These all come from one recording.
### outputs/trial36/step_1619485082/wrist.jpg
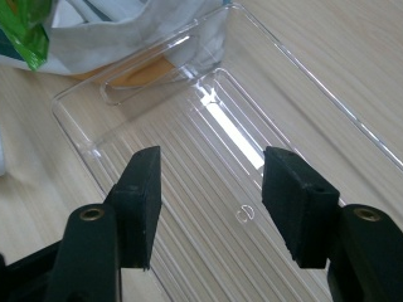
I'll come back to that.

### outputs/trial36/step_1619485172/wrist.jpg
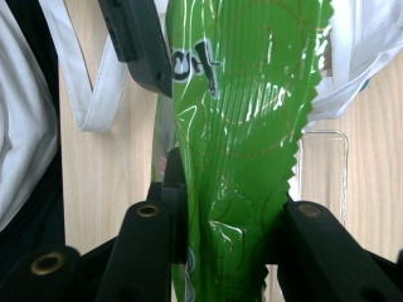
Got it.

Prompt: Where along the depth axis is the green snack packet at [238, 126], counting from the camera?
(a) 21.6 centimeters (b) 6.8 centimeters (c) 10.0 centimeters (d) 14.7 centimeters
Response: (b) 6.8 centimeters

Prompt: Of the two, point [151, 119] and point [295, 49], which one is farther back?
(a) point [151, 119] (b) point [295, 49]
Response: (a) point [151, 119]

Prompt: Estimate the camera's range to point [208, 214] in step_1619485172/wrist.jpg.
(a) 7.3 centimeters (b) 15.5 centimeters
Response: (a) 7.3 centimeters

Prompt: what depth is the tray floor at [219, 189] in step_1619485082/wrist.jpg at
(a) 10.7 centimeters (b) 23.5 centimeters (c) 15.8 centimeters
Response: (b) 23.5 centimeters

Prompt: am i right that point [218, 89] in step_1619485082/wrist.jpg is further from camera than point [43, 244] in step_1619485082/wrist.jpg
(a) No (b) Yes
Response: (b) Yes

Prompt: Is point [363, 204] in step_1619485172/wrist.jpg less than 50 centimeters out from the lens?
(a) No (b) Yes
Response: (b) Yes

